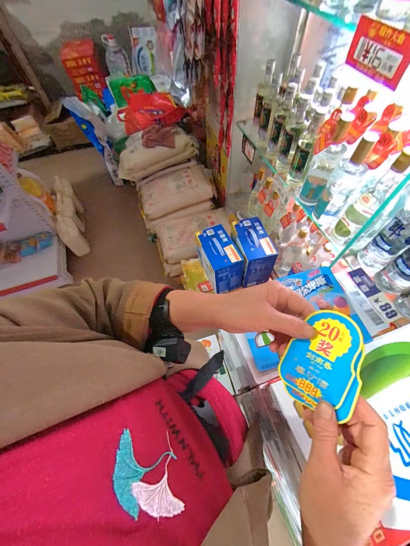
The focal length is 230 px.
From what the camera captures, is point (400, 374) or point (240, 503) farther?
point (400, 374)

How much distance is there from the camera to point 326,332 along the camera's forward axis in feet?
0.82

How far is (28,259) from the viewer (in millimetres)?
1361

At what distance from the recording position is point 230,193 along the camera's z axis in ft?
4.24

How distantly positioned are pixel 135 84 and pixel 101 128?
0.35 meters

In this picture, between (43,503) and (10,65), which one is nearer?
(43,503)

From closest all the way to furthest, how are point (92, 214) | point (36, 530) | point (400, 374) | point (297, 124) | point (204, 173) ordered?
1. point (36, 530)
2. point (400, 374)
3. point (297, 124)
4. point (204, 173)
5. point (92, 214)

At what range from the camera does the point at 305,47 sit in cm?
84.1

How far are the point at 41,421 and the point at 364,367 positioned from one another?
418mm

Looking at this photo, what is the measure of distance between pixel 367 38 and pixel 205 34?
60.8 cm

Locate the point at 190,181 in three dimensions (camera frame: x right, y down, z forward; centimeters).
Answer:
(-8.2, -51.9, 128.4)

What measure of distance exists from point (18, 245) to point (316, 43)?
177.1 centimetres

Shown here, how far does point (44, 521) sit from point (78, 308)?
199 mm

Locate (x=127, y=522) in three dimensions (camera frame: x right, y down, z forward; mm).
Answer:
(-52, 169, 153)

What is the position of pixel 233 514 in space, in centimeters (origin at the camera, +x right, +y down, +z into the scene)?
(2.2, 18.6, 17.4)

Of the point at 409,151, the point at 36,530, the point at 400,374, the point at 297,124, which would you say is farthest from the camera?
the point at 297,124

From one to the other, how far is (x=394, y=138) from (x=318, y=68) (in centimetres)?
43.0

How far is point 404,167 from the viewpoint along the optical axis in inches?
17.69

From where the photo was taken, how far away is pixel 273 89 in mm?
740

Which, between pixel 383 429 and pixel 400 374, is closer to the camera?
pixel 383 429

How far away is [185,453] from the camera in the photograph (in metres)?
0.21

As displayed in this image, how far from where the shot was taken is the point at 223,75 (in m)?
0.81

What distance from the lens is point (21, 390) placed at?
15.1cm
